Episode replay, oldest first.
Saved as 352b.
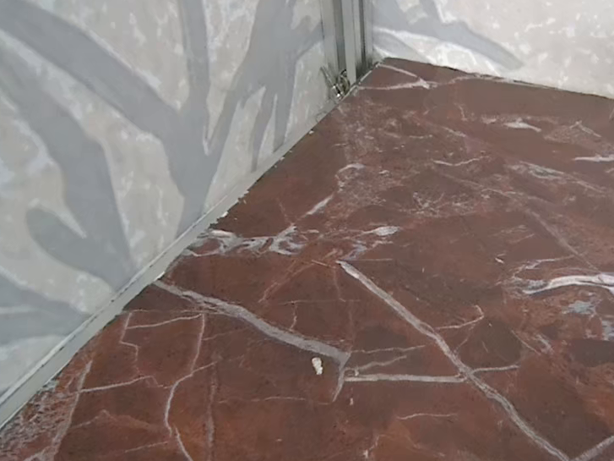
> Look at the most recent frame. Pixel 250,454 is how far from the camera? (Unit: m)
0.212 metres.
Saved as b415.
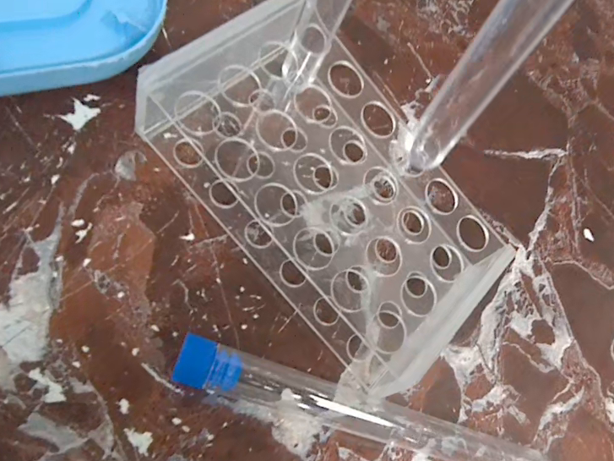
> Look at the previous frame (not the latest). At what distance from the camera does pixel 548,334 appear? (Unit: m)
0.234 metres.
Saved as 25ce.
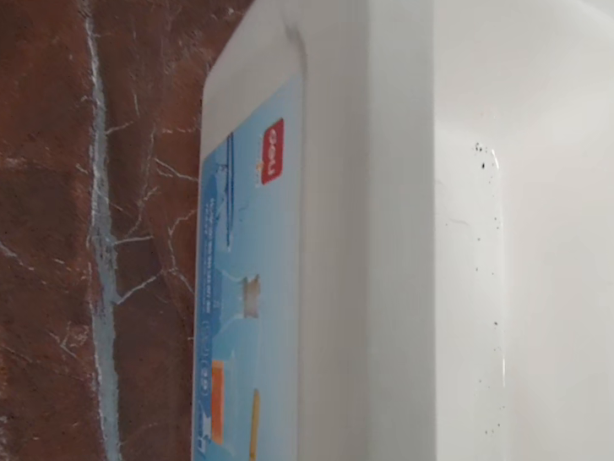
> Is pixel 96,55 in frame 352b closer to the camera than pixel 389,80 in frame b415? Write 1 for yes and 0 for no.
0
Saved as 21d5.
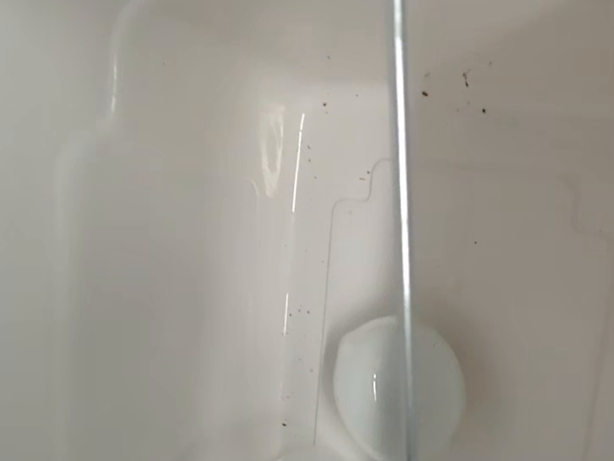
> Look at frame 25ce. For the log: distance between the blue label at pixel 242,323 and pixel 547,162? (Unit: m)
0.202 metres.
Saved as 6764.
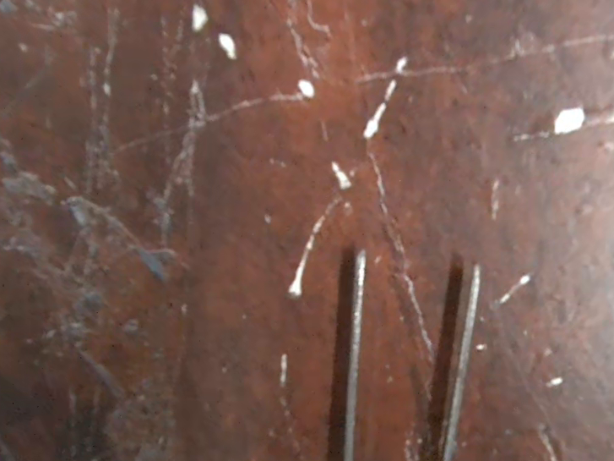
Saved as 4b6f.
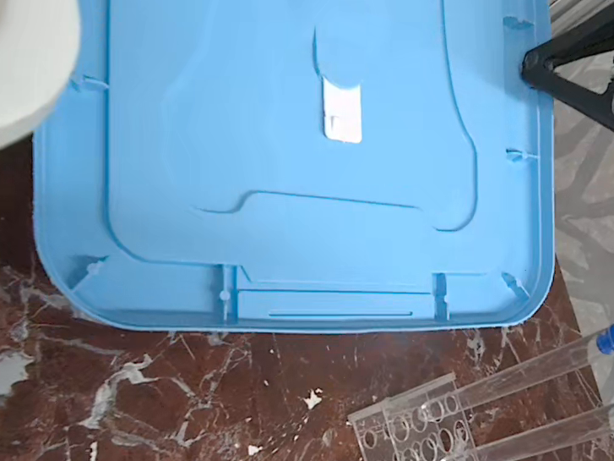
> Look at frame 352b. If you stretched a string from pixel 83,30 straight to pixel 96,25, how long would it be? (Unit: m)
0.008 metres.
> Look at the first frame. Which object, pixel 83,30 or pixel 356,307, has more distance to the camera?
Pixel 83,30.
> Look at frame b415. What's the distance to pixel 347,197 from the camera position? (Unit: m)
0.249 metres.
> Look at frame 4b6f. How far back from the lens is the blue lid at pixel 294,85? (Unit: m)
0.285 metres.
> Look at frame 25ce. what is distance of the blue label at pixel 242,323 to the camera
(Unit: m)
0.188 metres.
